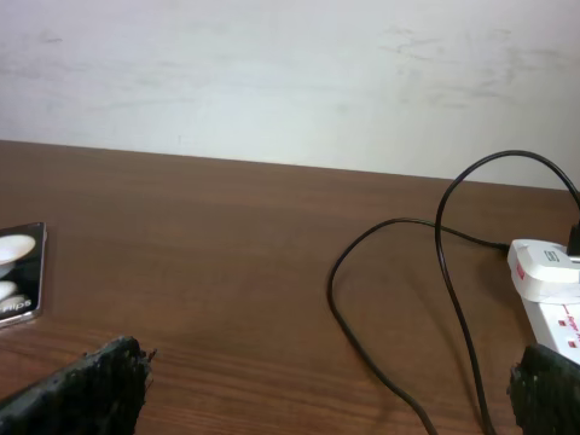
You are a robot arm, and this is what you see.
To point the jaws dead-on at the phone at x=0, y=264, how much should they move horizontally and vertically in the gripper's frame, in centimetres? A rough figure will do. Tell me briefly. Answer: It's 33 cm left and 13 cm down.
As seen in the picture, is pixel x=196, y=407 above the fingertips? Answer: No.
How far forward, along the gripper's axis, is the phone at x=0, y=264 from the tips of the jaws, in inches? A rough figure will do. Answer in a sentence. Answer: For the fingertips to be even with the phone at x=0, y=264, the arm must advance 10 in.
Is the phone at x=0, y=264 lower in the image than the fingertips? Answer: No.
